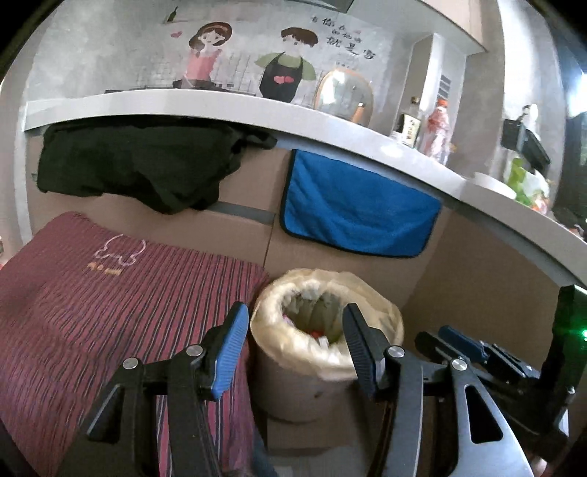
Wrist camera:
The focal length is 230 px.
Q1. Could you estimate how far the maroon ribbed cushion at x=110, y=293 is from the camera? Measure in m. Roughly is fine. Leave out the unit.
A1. 0.28

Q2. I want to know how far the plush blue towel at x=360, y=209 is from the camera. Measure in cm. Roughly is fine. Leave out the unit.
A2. 43

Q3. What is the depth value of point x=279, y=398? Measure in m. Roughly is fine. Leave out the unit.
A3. 0.38

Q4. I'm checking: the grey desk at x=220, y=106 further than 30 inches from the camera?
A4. Nope

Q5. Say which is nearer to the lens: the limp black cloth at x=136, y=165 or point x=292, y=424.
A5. limp black cloth at x=136, y=165

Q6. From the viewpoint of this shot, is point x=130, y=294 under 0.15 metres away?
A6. Nope

